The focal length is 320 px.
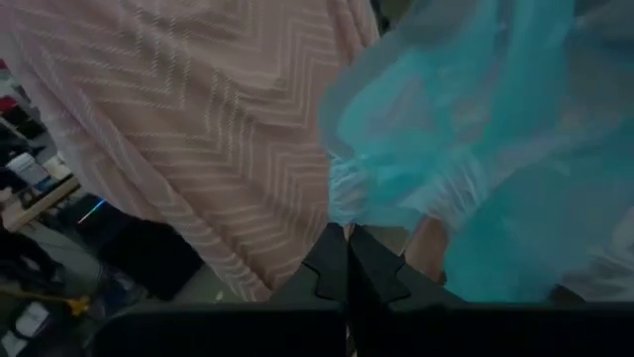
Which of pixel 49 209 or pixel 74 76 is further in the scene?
pixel 49 209

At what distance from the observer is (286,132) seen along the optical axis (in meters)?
1.179

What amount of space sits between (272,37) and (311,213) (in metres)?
0.690

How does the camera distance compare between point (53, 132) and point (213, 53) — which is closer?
point (53, 132)

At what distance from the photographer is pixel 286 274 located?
1.268 meters

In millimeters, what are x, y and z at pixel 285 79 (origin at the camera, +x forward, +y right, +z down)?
(1129, -117, -356)

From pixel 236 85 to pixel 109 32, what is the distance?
339 millimetres

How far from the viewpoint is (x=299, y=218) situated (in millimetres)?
1312

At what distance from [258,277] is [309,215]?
0.325 m

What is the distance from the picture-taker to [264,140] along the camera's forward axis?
3.696ft

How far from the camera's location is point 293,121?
118.7 centimetres

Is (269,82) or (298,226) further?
(298,226)

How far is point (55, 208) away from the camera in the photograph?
193.7cm

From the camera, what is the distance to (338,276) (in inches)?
2.75

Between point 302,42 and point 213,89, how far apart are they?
40.1 centimetres

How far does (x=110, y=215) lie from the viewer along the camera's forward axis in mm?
1818

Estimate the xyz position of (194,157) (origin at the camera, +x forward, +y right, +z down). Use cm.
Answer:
(94.3, -36.7, -7.1)

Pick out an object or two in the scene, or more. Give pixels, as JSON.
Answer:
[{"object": "turquoise film", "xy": [341, 214]}]
